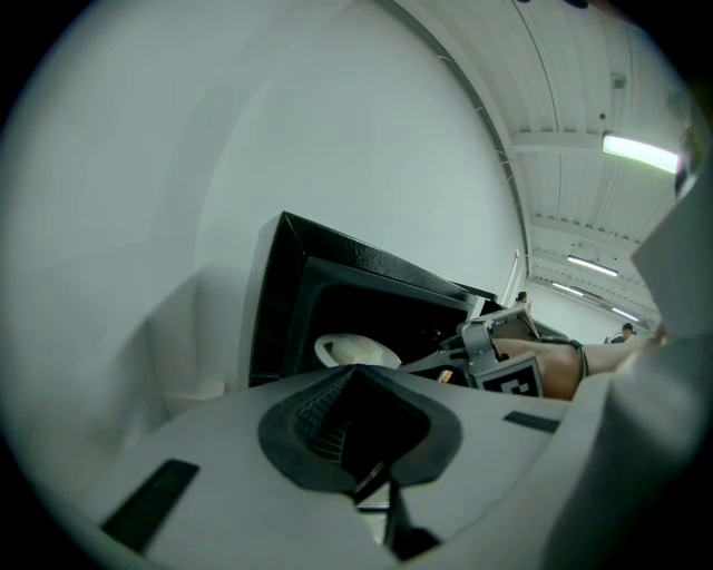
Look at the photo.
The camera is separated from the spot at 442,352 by 19 cm.
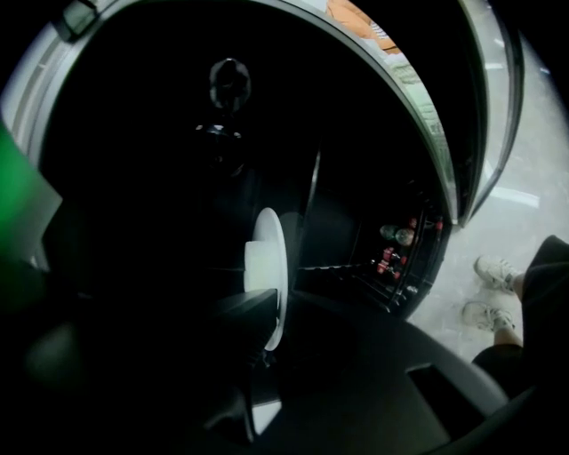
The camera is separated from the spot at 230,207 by 31 cm.
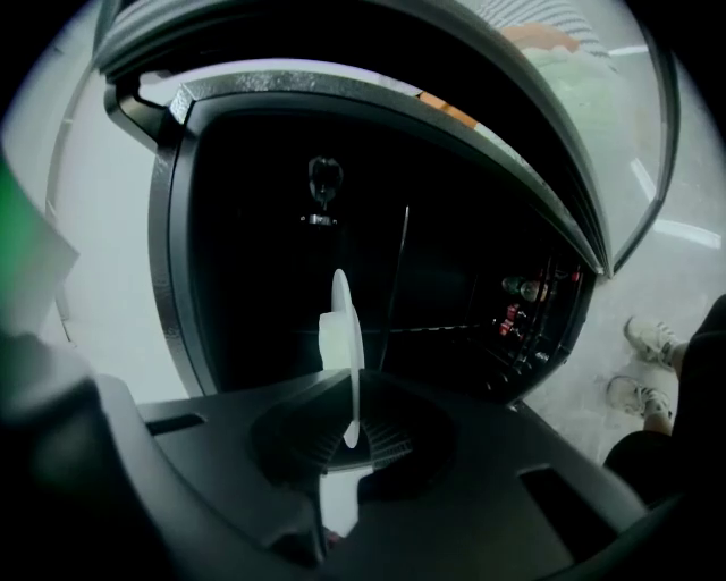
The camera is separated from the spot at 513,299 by 45 cm.
